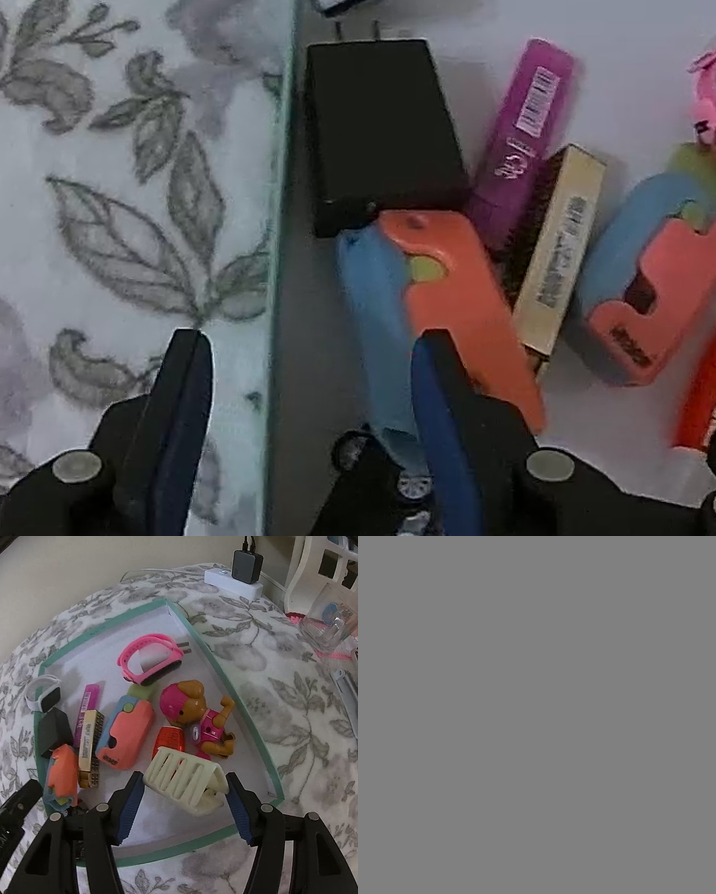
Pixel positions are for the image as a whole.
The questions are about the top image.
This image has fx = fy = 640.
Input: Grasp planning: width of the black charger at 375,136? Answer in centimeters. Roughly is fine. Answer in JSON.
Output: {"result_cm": 4}
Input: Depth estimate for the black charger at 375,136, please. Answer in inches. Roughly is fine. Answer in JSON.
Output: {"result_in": 7}
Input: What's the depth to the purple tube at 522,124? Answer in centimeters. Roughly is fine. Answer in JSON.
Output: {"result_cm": 20}
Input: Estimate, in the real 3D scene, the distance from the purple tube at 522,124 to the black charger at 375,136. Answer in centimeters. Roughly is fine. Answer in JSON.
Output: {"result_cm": 6}
